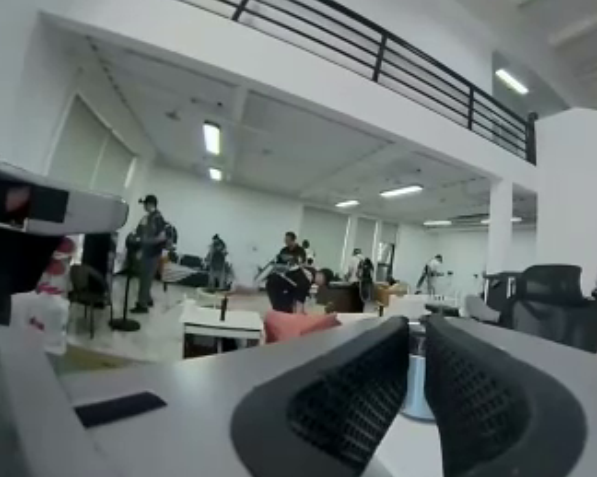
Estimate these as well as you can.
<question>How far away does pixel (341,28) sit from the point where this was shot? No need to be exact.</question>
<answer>3.0 m, roughly.</answer>
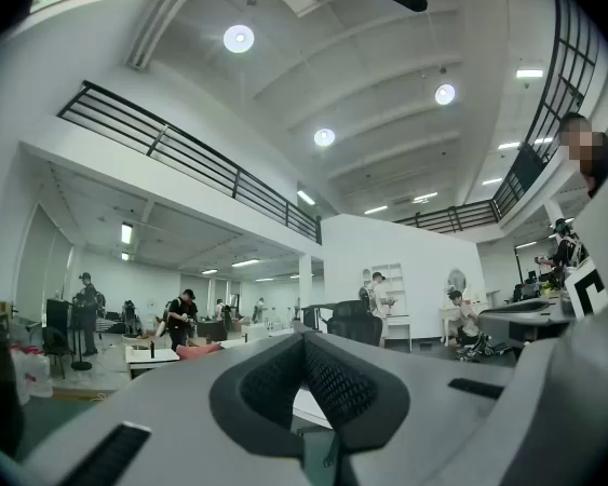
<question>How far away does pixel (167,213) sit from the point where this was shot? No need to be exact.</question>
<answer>2.7 m, roughly.</answer>
